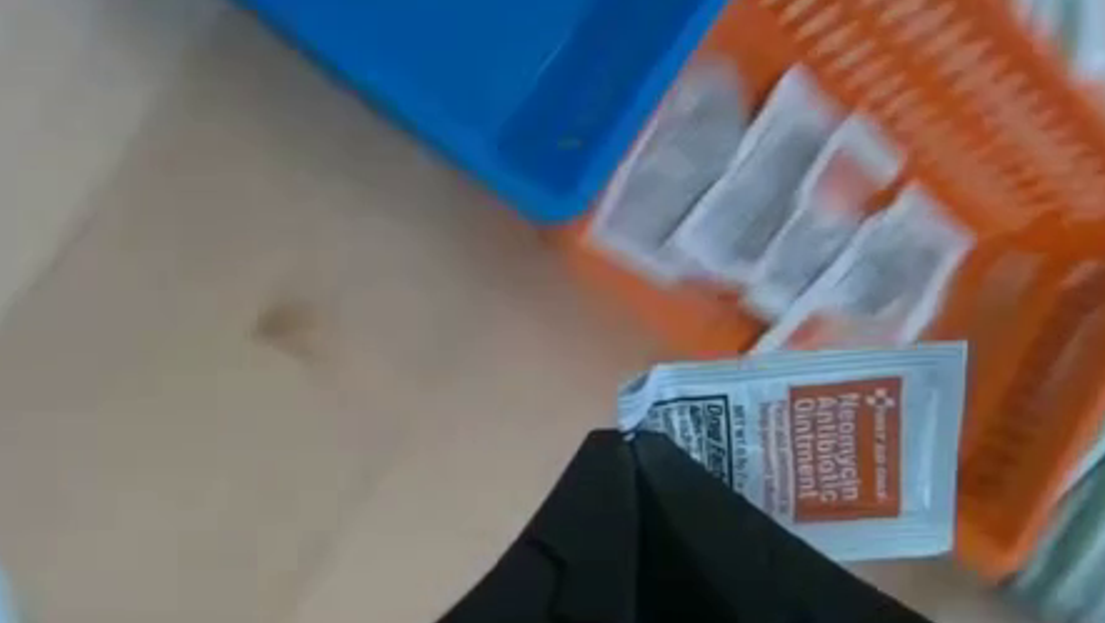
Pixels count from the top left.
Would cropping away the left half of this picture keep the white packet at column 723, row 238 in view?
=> yes
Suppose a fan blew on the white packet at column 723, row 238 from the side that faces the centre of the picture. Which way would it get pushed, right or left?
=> right
